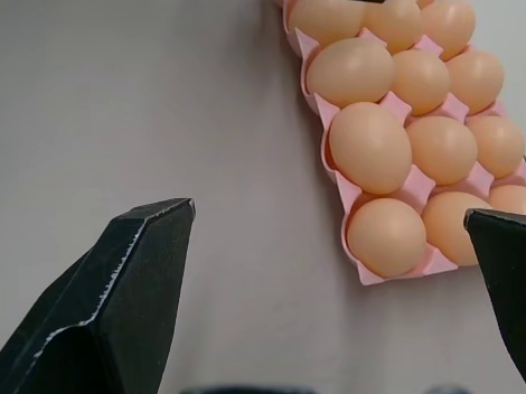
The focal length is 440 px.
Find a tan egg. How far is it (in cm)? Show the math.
Pixel: (351, 72)
Edge pixels: (305, 79), (394, 65)
Size in the image = √((394 - 305)² + (79 - 65)²) = 90 px
True size ≈ 4.9 cm
Distance = focal length · true size / size in the image = 440 · 4.9 / 90 = 24.0 cm
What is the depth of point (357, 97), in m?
0.235
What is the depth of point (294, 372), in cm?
19.9
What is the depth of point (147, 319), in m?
0.071
